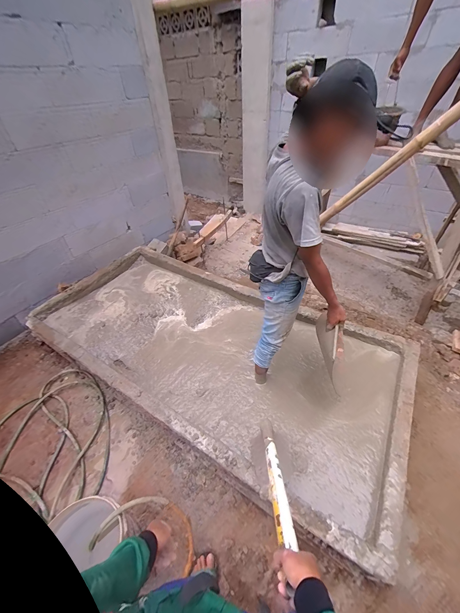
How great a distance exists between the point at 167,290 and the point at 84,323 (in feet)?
2.392

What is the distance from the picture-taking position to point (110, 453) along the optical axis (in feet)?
4.574

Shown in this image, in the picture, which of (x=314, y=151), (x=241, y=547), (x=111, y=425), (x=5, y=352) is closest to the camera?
(x=314, y=151)

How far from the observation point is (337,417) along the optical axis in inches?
52.90

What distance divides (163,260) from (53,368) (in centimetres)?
132.9

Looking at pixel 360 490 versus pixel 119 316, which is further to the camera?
pixel 119 316

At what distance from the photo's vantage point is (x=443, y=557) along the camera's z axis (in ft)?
3.595

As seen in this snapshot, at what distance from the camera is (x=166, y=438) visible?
1.411m

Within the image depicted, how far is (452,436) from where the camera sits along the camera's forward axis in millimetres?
1487

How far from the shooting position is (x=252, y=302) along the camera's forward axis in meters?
2.086

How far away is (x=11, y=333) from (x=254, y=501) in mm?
2100

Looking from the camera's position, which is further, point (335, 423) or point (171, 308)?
point (171, 308)

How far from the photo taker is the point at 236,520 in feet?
3.825

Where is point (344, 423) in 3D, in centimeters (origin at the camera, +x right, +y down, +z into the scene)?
(61.1, 63.0, 131.8)

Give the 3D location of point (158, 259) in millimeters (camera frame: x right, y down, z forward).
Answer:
(-752, -498, 2584)

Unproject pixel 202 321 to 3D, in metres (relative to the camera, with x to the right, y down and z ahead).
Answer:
(-0.225, 0.128, 2.038)

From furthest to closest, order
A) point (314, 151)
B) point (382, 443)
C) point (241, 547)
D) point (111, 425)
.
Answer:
point (111, 425), point (382, 443), point (241, 547), point (314, 151)

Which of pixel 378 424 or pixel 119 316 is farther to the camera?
pixel 119 316

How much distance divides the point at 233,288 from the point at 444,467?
170.0 centimetres

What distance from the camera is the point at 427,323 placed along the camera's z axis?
83.51 inches

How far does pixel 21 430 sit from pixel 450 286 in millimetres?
3091

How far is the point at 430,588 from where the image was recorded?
101.1 centimetres

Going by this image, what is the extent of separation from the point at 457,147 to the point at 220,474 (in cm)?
239.3
